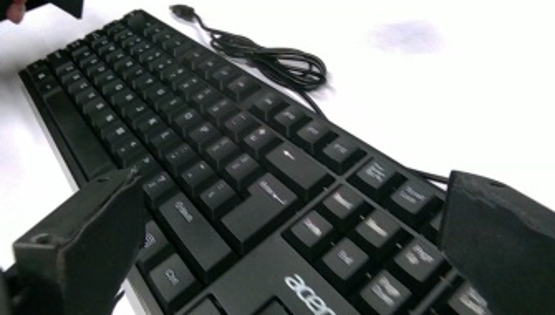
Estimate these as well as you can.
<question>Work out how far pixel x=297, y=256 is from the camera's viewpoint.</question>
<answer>roughly 150 millimetres</answer>
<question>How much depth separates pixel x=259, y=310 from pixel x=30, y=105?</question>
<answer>roughly 151 millimetres</answer>
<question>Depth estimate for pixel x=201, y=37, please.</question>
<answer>roughly 329 millimetres</answer>
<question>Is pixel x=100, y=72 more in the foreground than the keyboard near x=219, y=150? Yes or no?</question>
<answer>no</answer>
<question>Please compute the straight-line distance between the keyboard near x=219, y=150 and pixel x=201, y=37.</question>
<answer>roughly 177 millimetres</answer>
